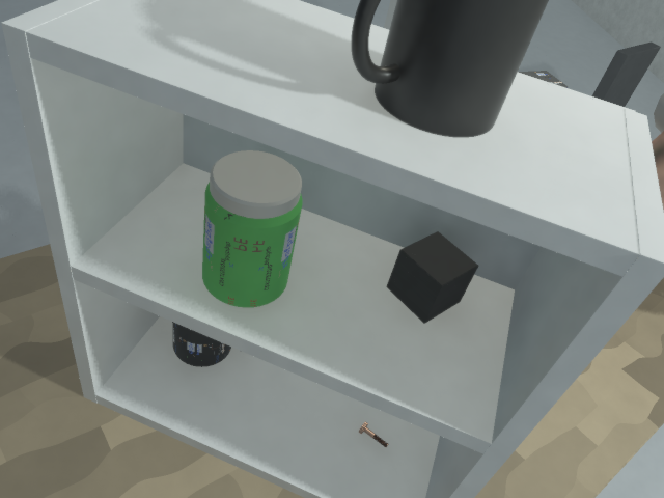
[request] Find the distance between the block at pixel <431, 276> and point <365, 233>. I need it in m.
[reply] About 0.122 metres
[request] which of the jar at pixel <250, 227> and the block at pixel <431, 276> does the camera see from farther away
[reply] The block
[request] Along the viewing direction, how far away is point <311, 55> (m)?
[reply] About 0.391 metres
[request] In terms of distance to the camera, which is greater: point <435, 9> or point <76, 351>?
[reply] Point <76, 351>
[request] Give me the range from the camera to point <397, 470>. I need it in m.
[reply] About 0.622 metres
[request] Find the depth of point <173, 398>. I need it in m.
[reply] About 0.634 metres
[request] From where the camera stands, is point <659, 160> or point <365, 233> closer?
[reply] Point <365, 233>
